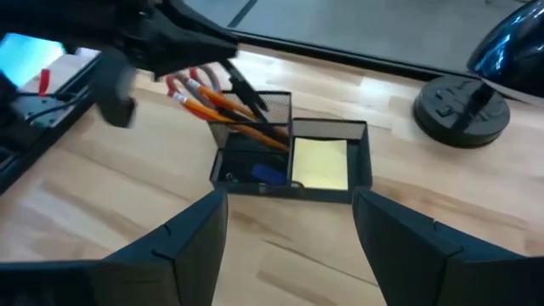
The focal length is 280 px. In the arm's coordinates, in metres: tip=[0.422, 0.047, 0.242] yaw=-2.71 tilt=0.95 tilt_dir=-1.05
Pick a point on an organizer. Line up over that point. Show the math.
Organizer: pixel (242, 155)
Going straight down, the gripper lands at: (306, 289)
Error right in the image ≈ -0.084 m
Error up in the image ≈ 0.185 m
Image right, in the arm's axes = (cos(yaw), sin(yaw)) = (cos(-2.71), sin(-2.71)) = (-0.908, -0.418)
Image up, in the arm's axes = (-sin(yaw), cos(yaw)) = (0.418, -0.908)
Move = error right * image right + error up * image up = -0.084 * (-0.908, -0.418) + 0.185 * (0.418, -0.908) = (0.154, -0.133) m
Goal = tip + move = (0.422, 0.047) + (0.154, -0.133) = (0.576, -0.086) m
Length of the move = sqrt(0.154^2 + (-0.133)^2) = 0.203 m
Lined up already (within 0.02 m)? 0.203 >= 0.02, so no
